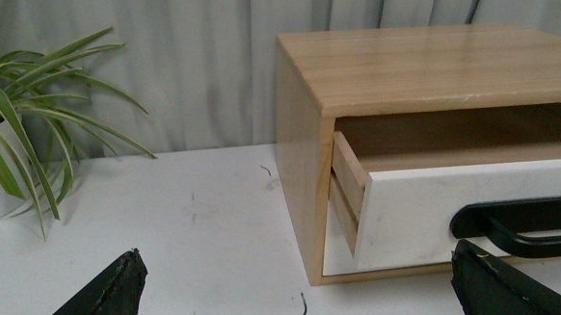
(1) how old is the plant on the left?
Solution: can't tell from the photo
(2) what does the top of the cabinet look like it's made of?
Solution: it looks like wood or a wood-look board with a light brown grain.
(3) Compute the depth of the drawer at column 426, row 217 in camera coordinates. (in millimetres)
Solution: Roughly 252 millimeters.
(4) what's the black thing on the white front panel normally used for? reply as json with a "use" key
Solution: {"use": "a handle for pulling and pushing"}
